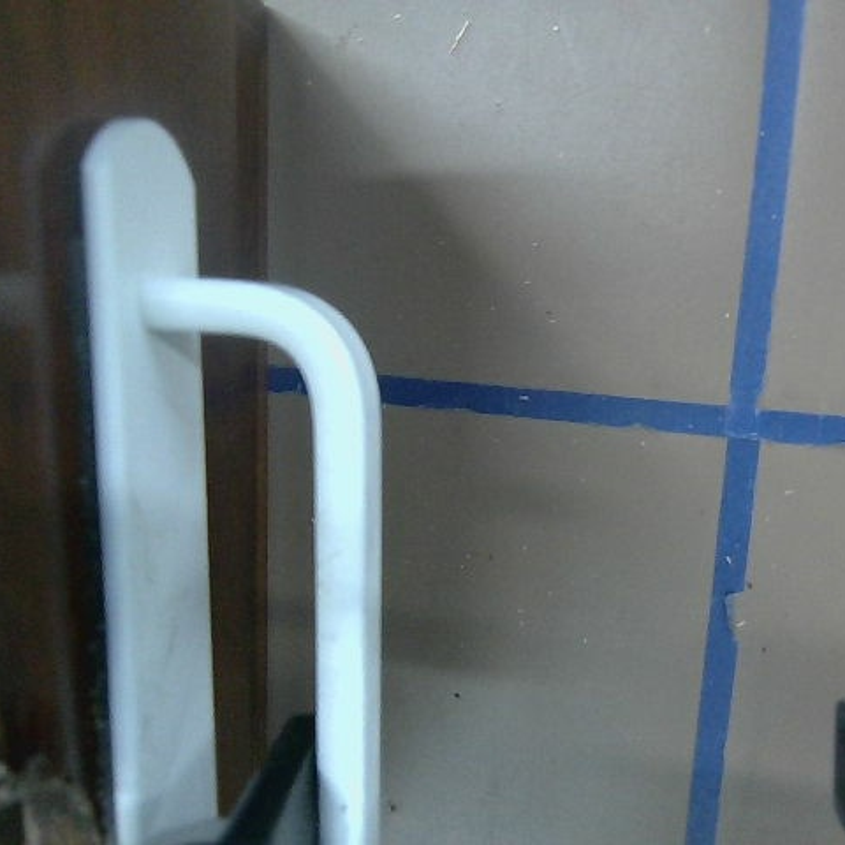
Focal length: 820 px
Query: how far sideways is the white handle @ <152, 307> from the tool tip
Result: 7.4 cm to the left
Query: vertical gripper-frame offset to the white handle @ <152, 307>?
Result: 8.0 cm up
